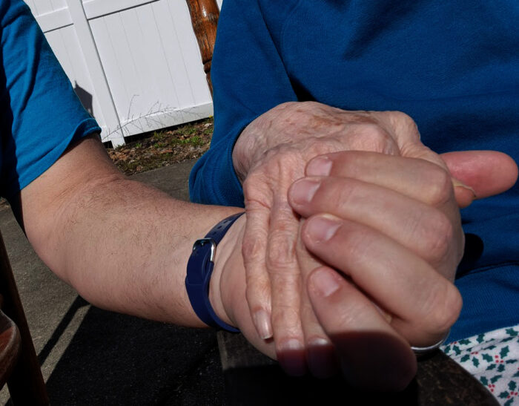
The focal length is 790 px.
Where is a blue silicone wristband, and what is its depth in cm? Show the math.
Location: (205, 273)
Edge pixels: (203, 321), (216, 224)
Size in pixels = √((216 − 203)² + (321 − 224)²) = 98 px
Real size ≈ 6.0 cm
Distance = focal length × real size ÷ size in pixels = 790 × 6.0 ÷ 98 = 48.4 cm
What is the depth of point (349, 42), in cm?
57.9
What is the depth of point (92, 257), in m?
0.571
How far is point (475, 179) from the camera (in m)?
0.438
